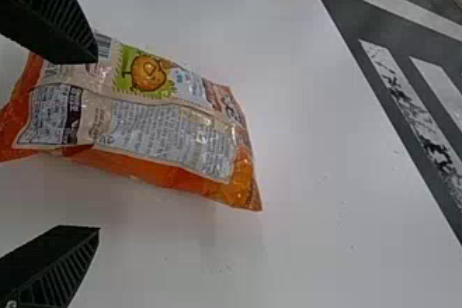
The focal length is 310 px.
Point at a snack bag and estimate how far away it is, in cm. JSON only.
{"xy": [124, 113], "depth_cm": 23.6}
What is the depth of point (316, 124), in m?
0.446
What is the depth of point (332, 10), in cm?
284.4
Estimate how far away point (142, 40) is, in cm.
39.6
